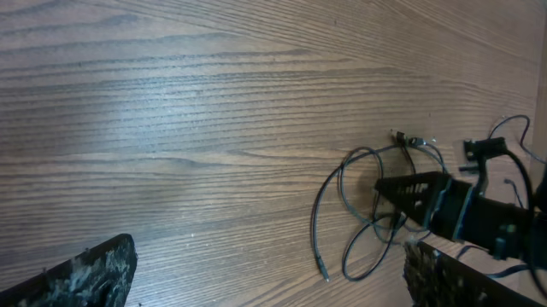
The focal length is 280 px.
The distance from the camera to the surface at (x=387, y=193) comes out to 35.5 cm.
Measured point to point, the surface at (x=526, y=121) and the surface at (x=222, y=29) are 80.9 cm apart.
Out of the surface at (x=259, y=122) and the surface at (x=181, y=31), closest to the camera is the surface at (x=181, y=31).
